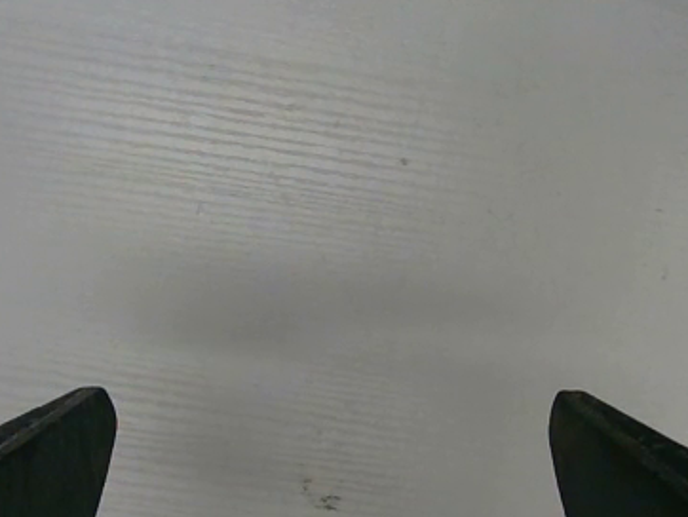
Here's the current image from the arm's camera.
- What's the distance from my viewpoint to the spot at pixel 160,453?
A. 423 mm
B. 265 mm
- B
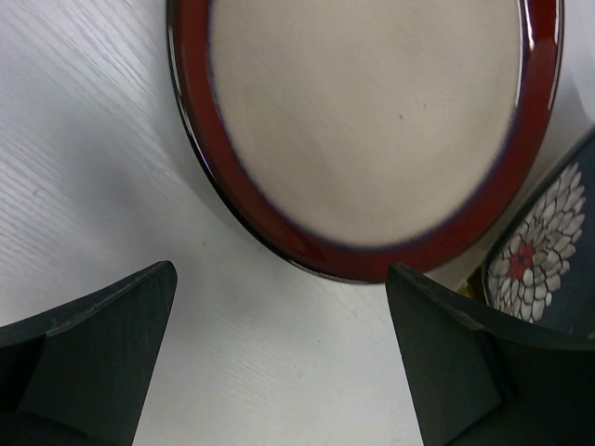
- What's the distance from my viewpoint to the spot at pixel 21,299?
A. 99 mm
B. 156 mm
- B
